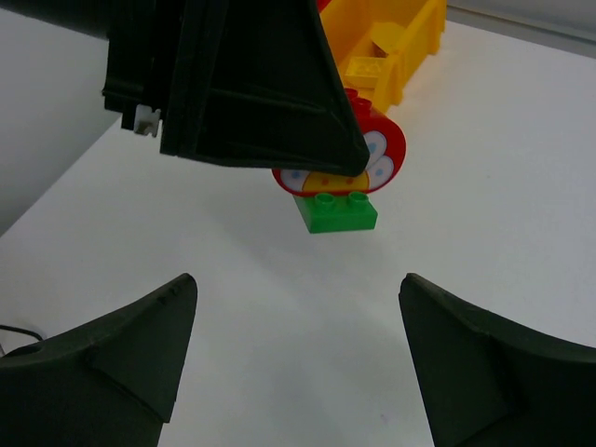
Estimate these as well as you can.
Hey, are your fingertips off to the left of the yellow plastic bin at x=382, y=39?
Yes

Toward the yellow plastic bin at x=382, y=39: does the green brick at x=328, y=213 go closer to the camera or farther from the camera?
Farther

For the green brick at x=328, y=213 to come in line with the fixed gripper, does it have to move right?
No

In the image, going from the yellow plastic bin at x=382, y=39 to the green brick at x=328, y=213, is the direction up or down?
Down

